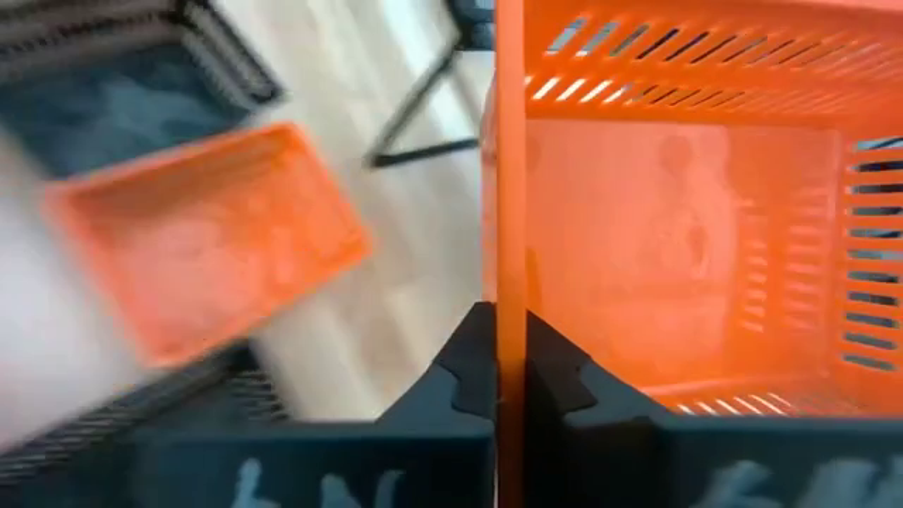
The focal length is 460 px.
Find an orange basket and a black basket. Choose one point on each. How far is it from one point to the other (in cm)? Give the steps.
Orange basket: pixel (212, 230), depth ≈ 33.5 cm
Black basket: pixel (133, 76), depth ≈ 33.9 cm
Gap in the image plane ≈ 13.2 cm
Depth gap = 33.9 - 33.5 = 0.4 cm
Straight-line distance = √(gap in the image plane² + depth gap²) = √(13.2² + 0.4²) = 13.2 cm
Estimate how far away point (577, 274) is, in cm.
19.4
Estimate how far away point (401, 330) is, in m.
0.396
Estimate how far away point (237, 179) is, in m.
0.353
